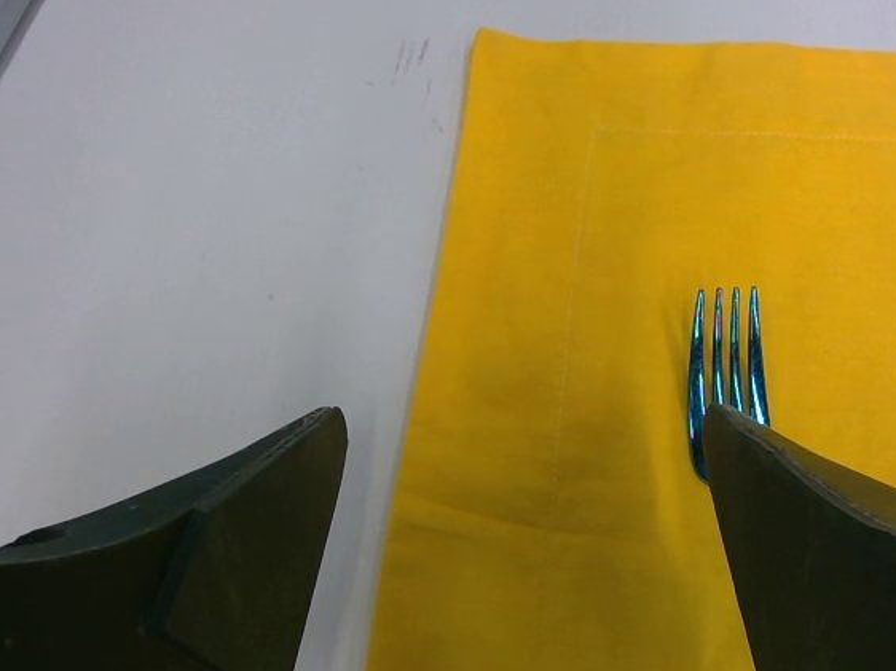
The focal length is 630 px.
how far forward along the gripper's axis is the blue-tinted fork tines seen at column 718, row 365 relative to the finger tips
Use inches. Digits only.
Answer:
1.4
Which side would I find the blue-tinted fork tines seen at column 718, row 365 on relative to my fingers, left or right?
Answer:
right
